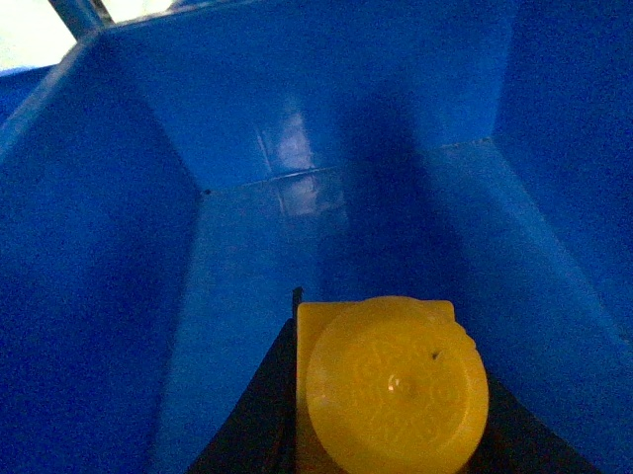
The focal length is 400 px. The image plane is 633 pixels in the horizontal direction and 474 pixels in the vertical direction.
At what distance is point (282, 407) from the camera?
66mm

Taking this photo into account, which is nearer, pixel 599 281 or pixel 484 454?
pixel 484 454

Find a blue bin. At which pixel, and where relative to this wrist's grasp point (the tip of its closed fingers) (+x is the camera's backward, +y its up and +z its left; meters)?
(298,148), offset (-0.297, 0.121, 0.036)

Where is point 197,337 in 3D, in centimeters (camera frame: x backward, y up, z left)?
(-31.2, -7.2, 10.1)

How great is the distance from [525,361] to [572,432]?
4.6 centimetres

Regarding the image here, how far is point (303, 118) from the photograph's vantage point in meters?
0.37

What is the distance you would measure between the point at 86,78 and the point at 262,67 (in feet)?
0.44

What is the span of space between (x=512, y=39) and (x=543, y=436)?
14.22 inches

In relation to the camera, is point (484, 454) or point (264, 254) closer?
point (484, 454)

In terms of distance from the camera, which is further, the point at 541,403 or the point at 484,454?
the point at 541,403

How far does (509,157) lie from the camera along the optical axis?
14.58 inches

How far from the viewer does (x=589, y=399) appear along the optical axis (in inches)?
9.38

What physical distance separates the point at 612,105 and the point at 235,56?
27.7 centimetres

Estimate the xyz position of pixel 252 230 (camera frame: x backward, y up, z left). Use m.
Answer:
(-0.377, 0.015, 0.069)

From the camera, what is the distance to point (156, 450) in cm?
25.9

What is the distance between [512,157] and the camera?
1.198 feet

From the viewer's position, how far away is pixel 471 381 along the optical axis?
2.43 inches

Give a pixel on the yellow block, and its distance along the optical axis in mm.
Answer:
(395, 379), 63 mm

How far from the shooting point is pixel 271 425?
63 millimetres
